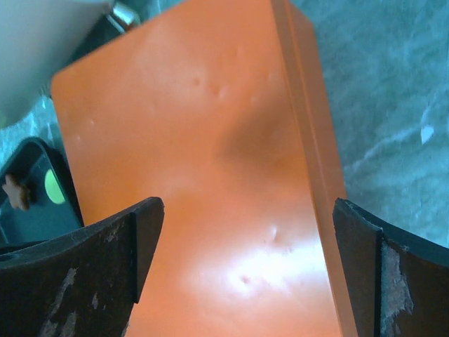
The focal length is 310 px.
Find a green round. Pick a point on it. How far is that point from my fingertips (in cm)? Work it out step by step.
Where the fingertips would meet: at (247, 205), depth ≈ 14.9 cm
Green round: at (55, 186), depth ≈ 37.2 cm
Forward = object depth − fingertip depth = 37.2 − 14.9 = 22.3 cm
Right of the fingertips ≈ -24.6 cm
Down from the fingertips ≈ 0.5 cm
Total distance = √(forward² + right² + down²) = √(22.3² + (-24.6)² + 0.5²) = 33.2 cm
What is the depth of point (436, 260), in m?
0.072
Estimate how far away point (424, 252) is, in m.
0.079
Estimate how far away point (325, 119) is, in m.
0.205
